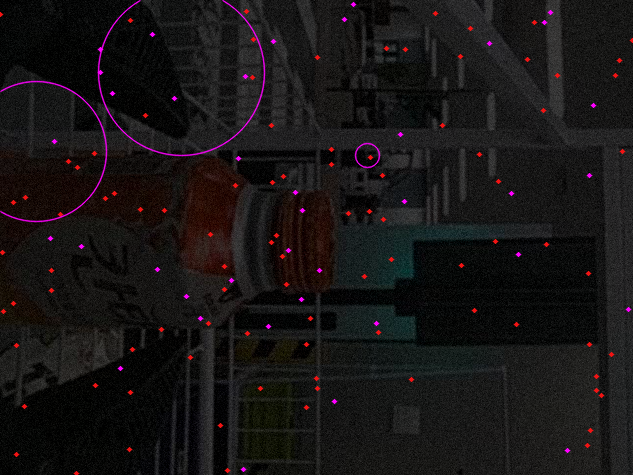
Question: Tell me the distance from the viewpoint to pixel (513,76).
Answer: Along the camera's viewing axis, pixel (513,76) is 220 mm out.

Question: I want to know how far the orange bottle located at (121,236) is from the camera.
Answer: The range from the camera to the orange bottle located at (121,236) is 138 mm.

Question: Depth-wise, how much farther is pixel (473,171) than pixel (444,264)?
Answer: Measured from the camera, pixel (473,171) sits behind pixel (444,264) by 5490 mm.

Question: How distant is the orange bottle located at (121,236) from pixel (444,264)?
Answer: The distance separating pixel (444,264) and the orange bottle located at (121,236) is roughly 1261 mm.

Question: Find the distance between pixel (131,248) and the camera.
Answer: In this image, the depth of pixel (131,248) is roughly 137 mm.

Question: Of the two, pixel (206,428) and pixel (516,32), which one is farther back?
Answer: Comparing pixel (206,428) with pixel (516,32), the object at greater depth is pixel (516,32).

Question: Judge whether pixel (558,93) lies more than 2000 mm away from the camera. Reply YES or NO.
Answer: YES

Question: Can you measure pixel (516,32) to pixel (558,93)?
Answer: The actual distance between pixel (516,32) and pixel (558,93) is close to 1677 mm.

